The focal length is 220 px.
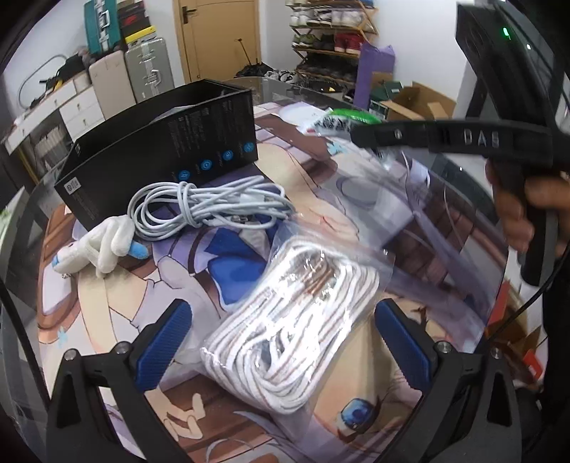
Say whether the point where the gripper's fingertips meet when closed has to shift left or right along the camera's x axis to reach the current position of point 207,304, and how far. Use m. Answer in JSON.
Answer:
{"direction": "left", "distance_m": 0.046}

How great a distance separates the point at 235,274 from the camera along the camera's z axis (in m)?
0.13

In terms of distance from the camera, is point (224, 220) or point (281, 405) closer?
point (281, 405)

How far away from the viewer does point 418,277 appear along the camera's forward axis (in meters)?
0.13

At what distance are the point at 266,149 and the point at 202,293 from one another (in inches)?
6.37

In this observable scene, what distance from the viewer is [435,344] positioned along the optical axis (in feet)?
0.20

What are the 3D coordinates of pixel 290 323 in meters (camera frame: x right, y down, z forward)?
(0.003, 0.040, 0.097)

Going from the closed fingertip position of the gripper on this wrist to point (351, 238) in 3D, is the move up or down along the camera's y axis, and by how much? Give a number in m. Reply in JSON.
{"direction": "up", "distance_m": 0.034}

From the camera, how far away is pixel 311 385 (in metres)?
0.08

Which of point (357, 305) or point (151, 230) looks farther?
point (151, 230)

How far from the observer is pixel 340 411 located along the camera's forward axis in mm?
83

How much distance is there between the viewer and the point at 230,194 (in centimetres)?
13.1

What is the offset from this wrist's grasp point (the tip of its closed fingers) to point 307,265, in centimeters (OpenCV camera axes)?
(1.2, -2.1, -2.1)

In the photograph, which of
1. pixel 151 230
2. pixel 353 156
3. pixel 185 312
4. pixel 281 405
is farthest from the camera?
pixel 353 156

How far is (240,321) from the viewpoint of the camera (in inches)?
3.79

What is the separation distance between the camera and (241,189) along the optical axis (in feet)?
0.43

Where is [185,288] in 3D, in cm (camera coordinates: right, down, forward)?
(-6.3, 3.3, 12.7)

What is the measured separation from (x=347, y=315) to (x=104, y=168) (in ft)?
0.61

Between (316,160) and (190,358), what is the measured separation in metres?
0.20

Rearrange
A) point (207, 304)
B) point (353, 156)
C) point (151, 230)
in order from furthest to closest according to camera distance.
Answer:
point (353, 156)
point (151, 230)
point (207, 304)

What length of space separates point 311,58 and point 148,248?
1974 mm

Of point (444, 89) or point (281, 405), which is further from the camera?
point (444, 89)

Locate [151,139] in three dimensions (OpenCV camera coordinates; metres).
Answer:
(-0.097, -0.071, 0.127)

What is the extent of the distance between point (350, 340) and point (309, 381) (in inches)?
1.47

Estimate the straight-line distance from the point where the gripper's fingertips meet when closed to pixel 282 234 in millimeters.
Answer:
39

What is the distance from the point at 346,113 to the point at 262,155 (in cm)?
9.8

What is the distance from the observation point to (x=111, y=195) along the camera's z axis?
130mm
